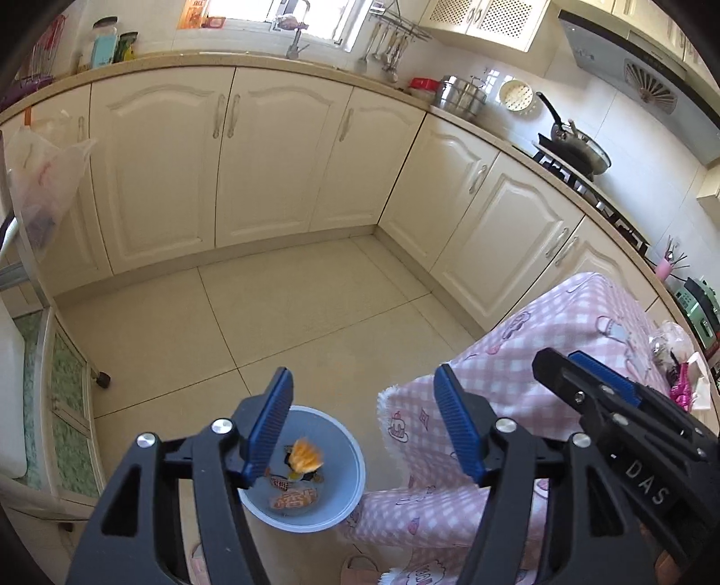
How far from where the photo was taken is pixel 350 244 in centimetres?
141.5

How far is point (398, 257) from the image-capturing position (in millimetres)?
1450

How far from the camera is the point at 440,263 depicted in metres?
1.26

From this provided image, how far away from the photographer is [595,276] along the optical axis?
0.956ft

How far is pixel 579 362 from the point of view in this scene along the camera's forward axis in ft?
0.42

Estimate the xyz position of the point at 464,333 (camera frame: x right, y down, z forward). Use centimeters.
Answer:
(47.6, 15.3, 122.9)

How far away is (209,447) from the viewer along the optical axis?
6.3 cm

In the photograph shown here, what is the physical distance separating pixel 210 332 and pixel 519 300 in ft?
3.81

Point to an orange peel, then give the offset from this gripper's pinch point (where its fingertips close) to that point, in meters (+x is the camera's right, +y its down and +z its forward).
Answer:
(306,456), offset (-0.125, 0.312, 0.412)

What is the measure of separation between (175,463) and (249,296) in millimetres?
985

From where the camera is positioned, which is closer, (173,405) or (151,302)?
(173,405)

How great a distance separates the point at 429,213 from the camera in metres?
1.23

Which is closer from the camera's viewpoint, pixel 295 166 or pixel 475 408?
pixel 475 408

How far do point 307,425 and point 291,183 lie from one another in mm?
848

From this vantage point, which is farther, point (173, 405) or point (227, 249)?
point (227, 249)

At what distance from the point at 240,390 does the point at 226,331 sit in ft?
0.72

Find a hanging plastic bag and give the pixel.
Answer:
[41, 180]

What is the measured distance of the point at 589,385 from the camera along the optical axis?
9.3 cm

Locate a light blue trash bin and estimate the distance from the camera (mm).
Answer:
(347, 455), 496 mm

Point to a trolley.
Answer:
(27, 405)

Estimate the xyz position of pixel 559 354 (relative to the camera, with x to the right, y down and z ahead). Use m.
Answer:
(0.102, 0.028, 0.116)
